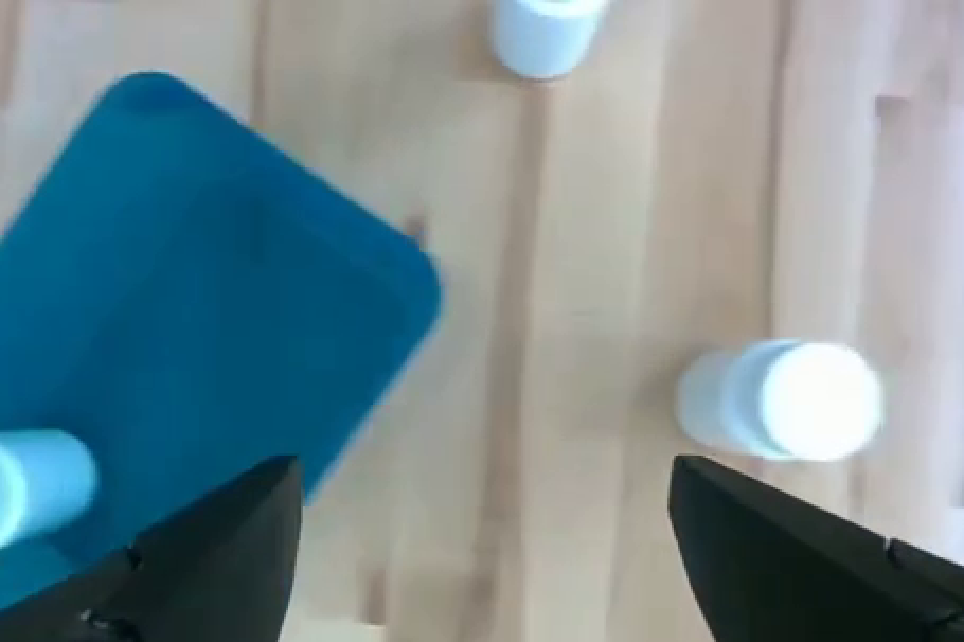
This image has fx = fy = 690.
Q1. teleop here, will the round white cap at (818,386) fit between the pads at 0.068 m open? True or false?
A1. True

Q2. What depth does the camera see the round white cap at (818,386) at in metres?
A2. 0.199 m

